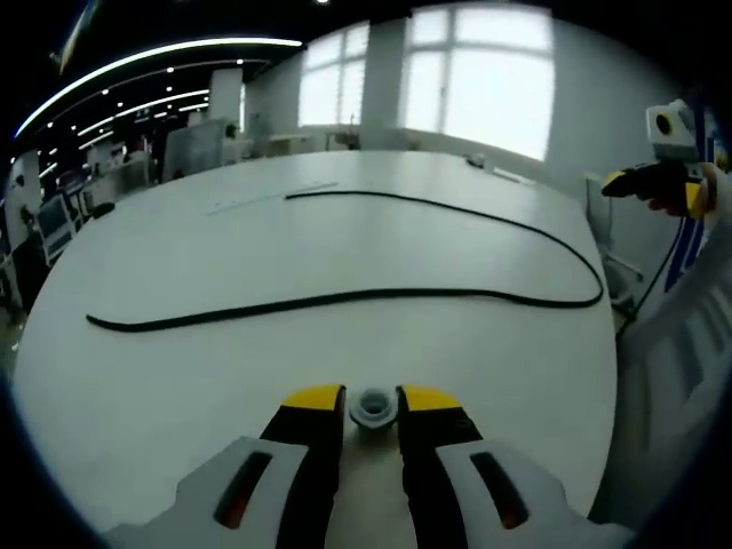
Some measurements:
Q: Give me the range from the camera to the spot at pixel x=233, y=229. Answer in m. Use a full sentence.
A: Seen from the camera, the spot at pixel x=233, y=229 lies at a depth of 0.303 m.
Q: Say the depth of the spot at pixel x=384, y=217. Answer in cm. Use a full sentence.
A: Looking through the camera, the spot at pixel x=384, y=217 is about 36.6 cm away.
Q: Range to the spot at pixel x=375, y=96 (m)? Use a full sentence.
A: Relative to the camera, the spot at pixel x=375, y=96 sits at a depth of 2.346 m.
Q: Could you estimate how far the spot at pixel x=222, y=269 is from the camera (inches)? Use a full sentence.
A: From where the picture was taken, the spot at pixel x=222, y=269 is about 8.8 in away.
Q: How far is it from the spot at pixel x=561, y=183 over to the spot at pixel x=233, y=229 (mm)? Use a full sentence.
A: Taking depth into account, the spot at pixel x=561, y=183 and the spot at pixel x=233, y=229 are 2347 mm apart.
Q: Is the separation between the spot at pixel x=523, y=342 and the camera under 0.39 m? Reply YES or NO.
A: YES
